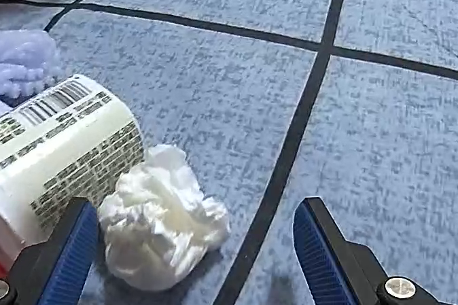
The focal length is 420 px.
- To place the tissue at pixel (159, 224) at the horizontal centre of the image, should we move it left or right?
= right
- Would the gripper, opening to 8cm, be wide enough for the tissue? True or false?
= True.
